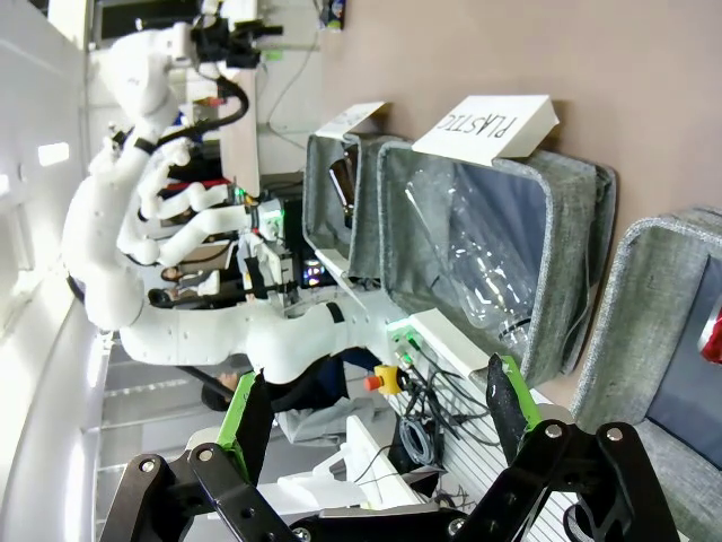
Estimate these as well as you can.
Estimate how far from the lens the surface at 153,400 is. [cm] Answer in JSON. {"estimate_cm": 361.0}
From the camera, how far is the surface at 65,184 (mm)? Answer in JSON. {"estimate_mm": 3534}
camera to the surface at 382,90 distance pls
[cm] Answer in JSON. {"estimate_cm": 65.8}
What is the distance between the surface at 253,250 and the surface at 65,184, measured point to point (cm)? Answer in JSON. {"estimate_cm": 295.6}
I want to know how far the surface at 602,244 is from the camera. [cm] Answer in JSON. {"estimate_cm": 32.5}
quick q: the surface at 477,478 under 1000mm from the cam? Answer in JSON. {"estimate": true}
